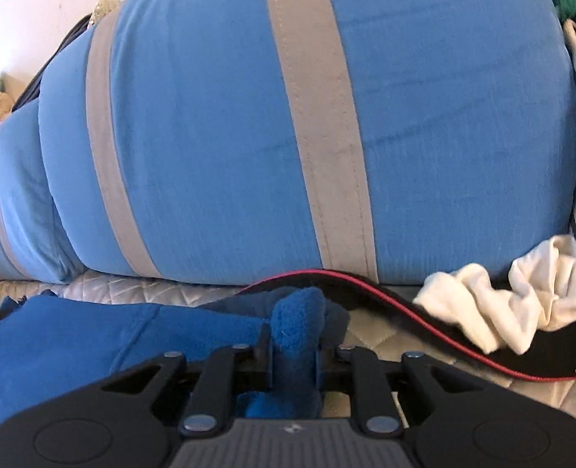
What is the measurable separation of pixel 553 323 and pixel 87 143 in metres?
0.441

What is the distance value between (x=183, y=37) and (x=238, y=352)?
23.5 cm

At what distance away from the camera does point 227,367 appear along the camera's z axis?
7.8 centimetres

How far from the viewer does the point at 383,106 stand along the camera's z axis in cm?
17.6

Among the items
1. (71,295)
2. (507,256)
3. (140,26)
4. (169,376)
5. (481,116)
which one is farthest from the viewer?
(71,295)

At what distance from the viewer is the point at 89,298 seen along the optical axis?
0.363 metres

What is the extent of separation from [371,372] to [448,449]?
34 mm

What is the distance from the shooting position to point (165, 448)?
0.147ft

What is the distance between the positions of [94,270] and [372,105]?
44.8 cm

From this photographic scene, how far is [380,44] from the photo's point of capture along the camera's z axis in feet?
0.532

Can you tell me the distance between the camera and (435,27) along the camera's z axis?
0.147 meters

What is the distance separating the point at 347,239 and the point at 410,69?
0.408 ft

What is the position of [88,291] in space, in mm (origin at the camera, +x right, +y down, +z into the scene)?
(-289, 77, 377)

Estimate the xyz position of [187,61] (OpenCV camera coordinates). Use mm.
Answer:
(-78, -136, 208)

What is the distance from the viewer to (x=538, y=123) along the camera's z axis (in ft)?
0.470

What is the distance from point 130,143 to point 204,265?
13.5 centimetres

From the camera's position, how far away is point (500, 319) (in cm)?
14.8

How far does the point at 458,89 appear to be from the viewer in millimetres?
156

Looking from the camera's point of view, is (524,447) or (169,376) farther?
(169,376)

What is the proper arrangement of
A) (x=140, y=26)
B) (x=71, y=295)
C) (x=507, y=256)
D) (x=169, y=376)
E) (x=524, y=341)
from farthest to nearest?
(x=71, y=295) > (x=140, y=26) > (x=507, y=256) > (x=524, y=341) > (x=169, y=376)

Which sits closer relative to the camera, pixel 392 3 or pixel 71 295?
pixel 392 3

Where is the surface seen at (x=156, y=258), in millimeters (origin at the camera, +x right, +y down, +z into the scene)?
(-135, 23, 300)
